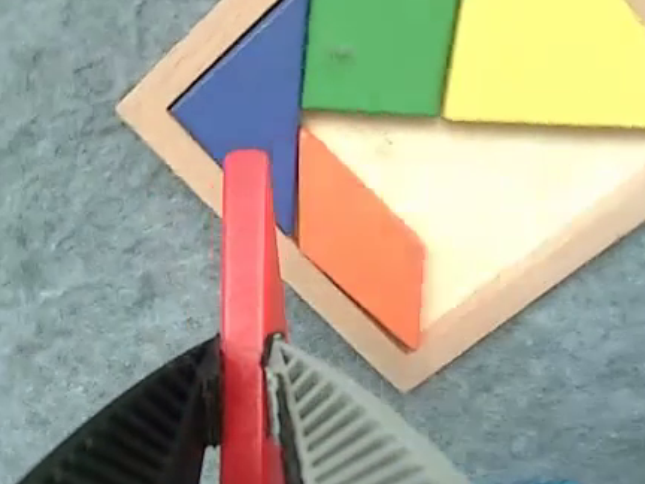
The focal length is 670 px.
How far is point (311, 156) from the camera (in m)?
0.18
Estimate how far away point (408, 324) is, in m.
0.20
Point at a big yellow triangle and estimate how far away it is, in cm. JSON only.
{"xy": [554, 50], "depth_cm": 16.6}
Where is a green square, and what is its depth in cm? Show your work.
Pixel: (382, 20)
Opposite edges: (308, 35), (450, 45)
Size in the image = sqrt((450 - 308)**2 + (45 - 35)**2) = 142 px
True size ~ 3.5 cm
Depth = focal length * true size / size in the image = 670 * 3.5 / 142 = 16.5 cm
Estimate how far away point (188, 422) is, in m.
0.11
